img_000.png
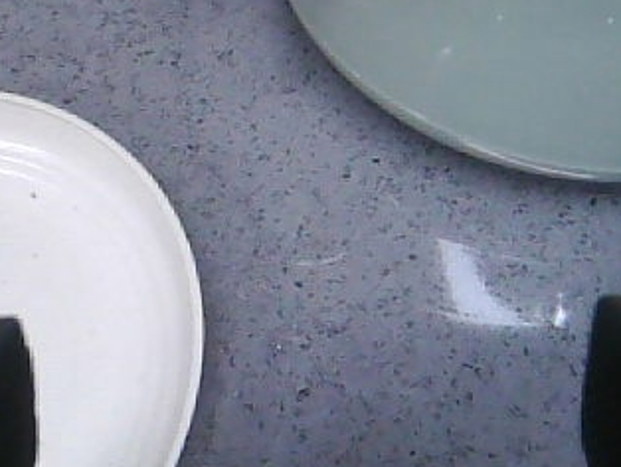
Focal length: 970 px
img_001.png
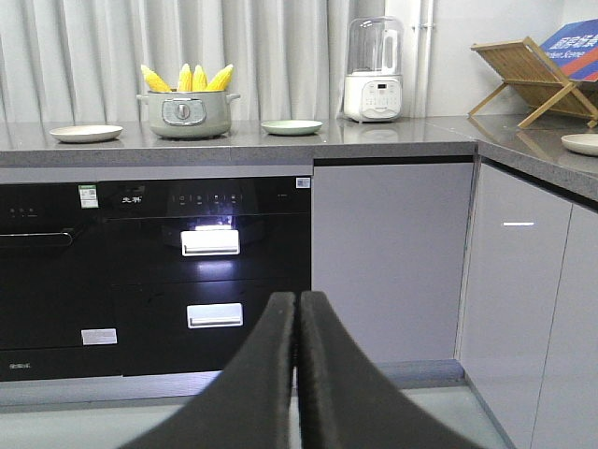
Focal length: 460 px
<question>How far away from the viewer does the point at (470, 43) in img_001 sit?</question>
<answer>about 174.7 cm</answer>
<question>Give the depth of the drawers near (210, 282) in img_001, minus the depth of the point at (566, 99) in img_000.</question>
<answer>107.1 cm</answer>
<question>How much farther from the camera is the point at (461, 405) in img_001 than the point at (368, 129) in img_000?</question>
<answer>110.2 cm</answer>
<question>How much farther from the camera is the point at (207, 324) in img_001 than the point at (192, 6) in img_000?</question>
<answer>100.0 cm</answer>
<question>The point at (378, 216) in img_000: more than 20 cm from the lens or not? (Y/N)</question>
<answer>Y</answer>
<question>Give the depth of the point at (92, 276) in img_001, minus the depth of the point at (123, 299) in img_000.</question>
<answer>101.2 cm</answer>
